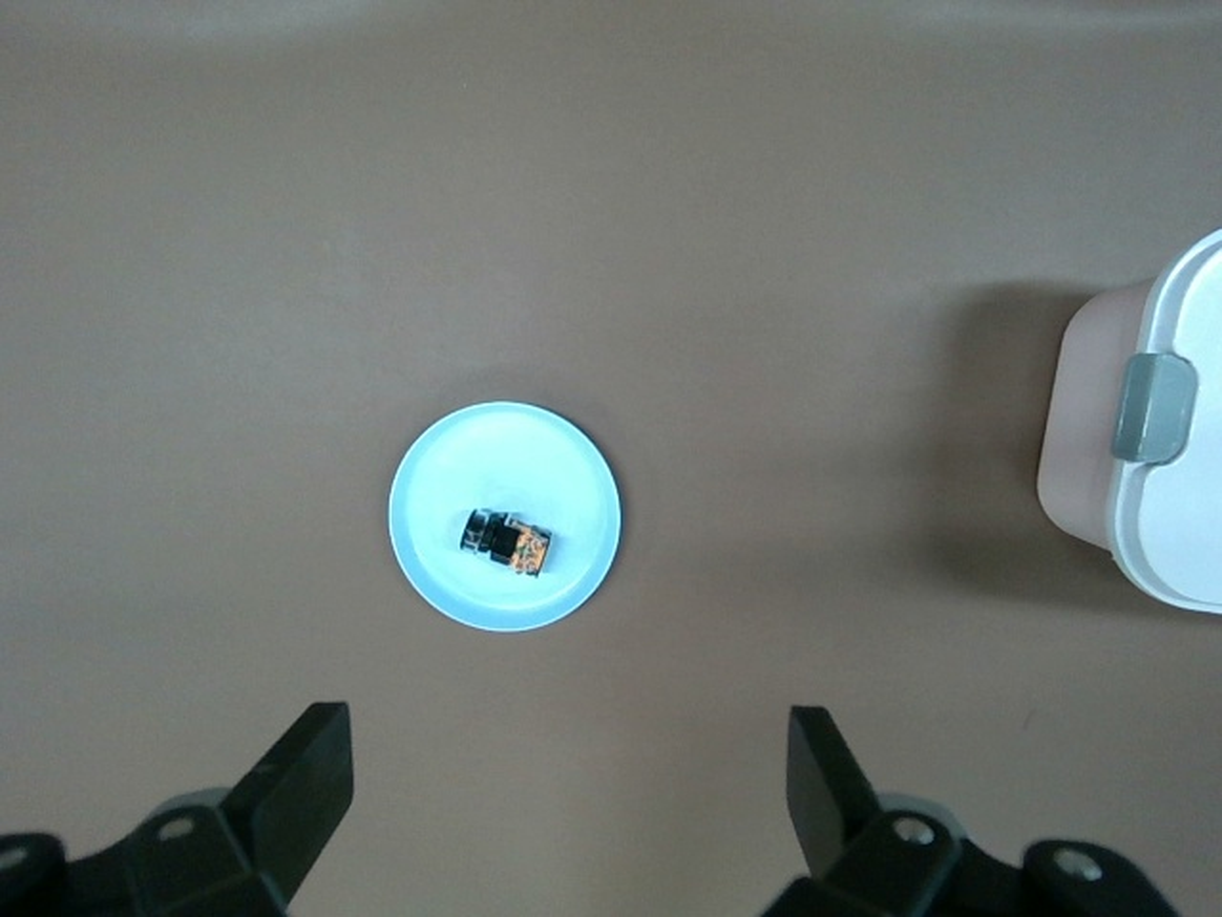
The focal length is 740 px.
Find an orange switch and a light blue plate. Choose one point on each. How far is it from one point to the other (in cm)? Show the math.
Orange switch: pixel (505, 543), depth ~ 58.1 cm
Light blue plate: pixel (451, 482), depth ~ 60.4 cm
Gap across the image ~ 6.7 cm
Depth gap = 60.4 - 58.1 = 2.3 cm
Straight-line distance = sqrt(gap across the image**2 + depth gap**2) = sqrt(6.7**2 + 2.3**2) = 7.1 cm
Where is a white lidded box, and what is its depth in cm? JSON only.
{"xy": [1173, 499], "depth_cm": 44.6}
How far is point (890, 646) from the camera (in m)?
0.617
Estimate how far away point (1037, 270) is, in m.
0.582
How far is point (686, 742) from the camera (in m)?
0.629
